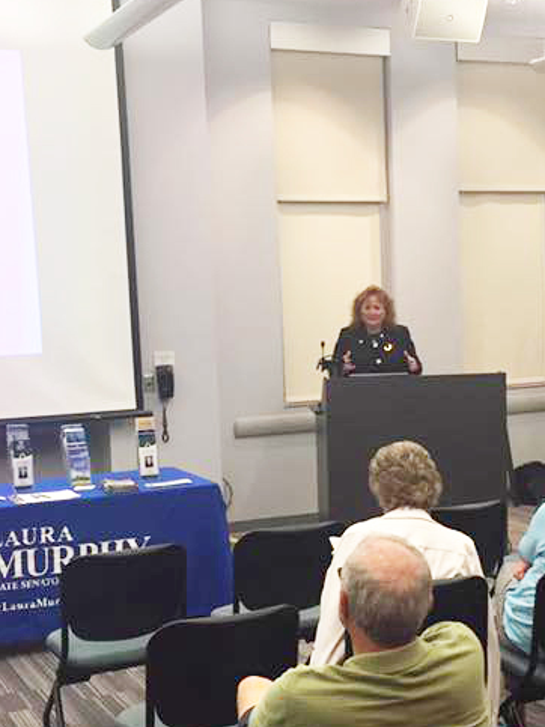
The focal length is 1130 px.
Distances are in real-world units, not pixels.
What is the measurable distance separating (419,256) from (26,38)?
3.10 meters

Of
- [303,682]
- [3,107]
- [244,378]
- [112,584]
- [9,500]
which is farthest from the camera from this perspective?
[244,378]

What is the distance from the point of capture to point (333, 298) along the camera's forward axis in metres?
8.13

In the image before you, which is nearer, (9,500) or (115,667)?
(115,667)

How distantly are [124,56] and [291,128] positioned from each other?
1.42 metres

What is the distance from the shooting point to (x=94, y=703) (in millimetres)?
4472

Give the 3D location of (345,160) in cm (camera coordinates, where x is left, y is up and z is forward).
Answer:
(-52, 142, 805)

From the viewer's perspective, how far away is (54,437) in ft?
22.7

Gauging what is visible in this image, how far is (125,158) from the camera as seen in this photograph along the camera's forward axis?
6843mm

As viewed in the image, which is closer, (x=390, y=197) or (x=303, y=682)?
(x=303, y=682)

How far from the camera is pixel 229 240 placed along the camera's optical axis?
7605 millimetres

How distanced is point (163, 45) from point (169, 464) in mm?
2595

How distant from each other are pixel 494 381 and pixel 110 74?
293 cm

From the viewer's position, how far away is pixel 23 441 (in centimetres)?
539

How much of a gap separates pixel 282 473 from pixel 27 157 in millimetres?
2718

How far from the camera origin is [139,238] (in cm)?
711

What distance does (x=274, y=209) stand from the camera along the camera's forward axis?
771 cm

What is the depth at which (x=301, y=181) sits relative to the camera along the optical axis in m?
7.95

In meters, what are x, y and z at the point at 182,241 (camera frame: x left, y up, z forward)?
(0.56, 0.76, 7.22)

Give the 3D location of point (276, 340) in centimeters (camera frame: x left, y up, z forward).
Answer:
(-3, 15, 779)

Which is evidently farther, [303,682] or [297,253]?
[297,253]

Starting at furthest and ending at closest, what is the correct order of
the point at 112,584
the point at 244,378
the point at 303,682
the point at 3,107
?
1. the point at 244,378
2. the point at 3,107
3. the point at 112,584
4. the point at 303,682

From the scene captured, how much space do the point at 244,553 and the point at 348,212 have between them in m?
4.60
